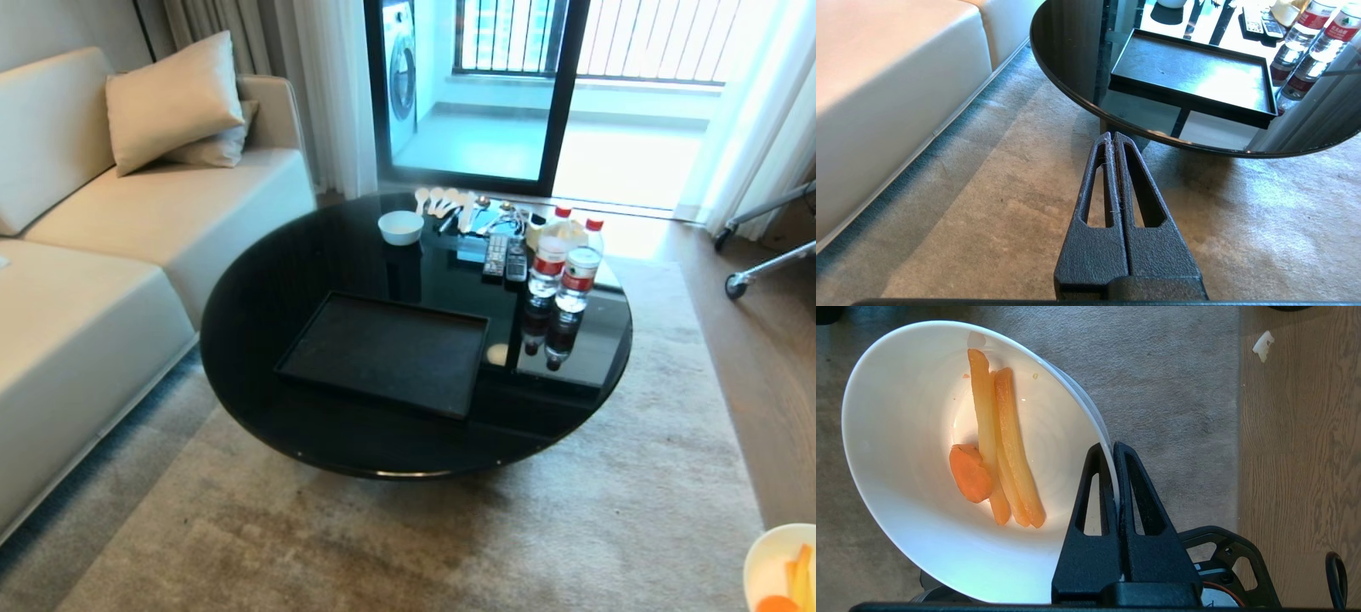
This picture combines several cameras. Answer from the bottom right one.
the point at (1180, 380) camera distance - 69.5 cm.
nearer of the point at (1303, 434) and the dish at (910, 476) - The dish at (910, 476).
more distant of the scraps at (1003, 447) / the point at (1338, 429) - The point at (1338, 429).
